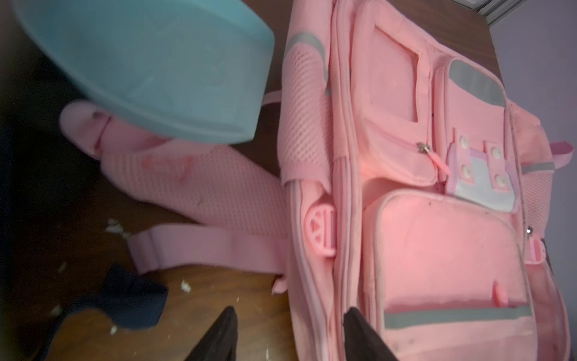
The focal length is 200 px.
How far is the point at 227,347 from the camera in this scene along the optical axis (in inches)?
3.12

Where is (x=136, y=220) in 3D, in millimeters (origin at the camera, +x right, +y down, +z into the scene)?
(-110, 26, 147)

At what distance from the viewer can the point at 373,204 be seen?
0.499 ft

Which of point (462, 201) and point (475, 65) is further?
point (475, 65)

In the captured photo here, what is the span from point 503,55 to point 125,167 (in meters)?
0.692

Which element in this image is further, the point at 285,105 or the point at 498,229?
the point at 498,229

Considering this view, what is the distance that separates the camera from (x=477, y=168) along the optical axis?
221 mm

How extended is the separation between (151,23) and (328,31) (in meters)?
0.124

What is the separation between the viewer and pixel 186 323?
149mm

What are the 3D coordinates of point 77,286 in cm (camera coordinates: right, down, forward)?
(-13.6, 6.2, 13.0)

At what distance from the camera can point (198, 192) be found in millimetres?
162

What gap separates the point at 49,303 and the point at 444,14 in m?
0.641

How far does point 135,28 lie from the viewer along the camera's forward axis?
13.3cm

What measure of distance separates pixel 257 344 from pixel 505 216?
0.311 m

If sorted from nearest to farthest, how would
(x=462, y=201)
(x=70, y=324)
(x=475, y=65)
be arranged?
(x=70, y=324) < (x=462, y=201) < (x=475, y=65)

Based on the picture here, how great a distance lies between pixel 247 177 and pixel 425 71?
0.224 metres

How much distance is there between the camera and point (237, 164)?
0.567ft

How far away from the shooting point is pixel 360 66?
16.4 cm

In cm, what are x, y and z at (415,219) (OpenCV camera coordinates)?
(10.3, 2.8, 16.4)

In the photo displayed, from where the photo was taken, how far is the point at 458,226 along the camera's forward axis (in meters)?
0.188

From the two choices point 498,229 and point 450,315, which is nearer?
point 450,315

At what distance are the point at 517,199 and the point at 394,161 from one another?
21.8 cm

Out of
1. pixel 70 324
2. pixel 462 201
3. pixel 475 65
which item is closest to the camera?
pixel 70 324
